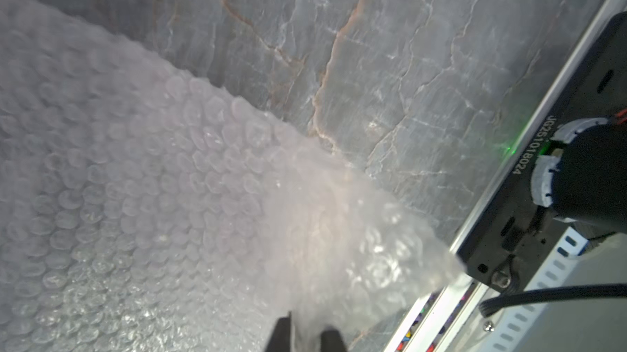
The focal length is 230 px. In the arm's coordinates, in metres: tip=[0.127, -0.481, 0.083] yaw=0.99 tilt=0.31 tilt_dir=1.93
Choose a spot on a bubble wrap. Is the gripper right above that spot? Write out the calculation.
Bubble wrap: pixel (161, 220)
Spot straight below the gripper: (297, 329)
Offset right in the image: about -0.062 m
Offset up in the image: about 0.033 m
Image right, in the arm's axes = (cos(yaw), sin(yaw)) = (cos(0.99), sin(0.99)) = (0.549, 0.836)
Image up, in the arm's axes = (-sin(yaw), cos(yaw)) = (-0.836, 0.549)
Move = offset right * image right + offset up * image up = -0.062 * (0.549, 0.836) + 0.033 * (-0.836, 0.549) = (-0.062, -0.034) m
Goal = tip + move = (0.127, -0.481) + (-0.062, -0.034) = (0.065, -0.515) m
Length of the move = sqrt((-0.062)^2 + (-0.034)^2) = 0.071 m
Lined up (within 0.02 m)? 0.071 >= 0.02, so no
